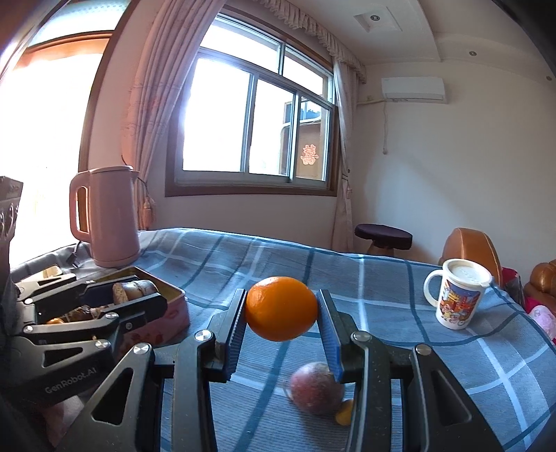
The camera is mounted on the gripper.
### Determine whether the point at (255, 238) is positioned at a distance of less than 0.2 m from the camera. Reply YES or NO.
NO.

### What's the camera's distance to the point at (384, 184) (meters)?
2.20 m.

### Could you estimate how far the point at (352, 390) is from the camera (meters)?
0.17 m.

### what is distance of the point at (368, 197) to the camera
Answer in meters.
2.36 m.

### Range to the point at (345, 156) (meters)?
2.16 m.

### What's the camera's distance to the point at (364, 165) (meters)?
2.33 m.

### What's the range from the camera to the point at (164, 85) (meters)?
0.78 m.

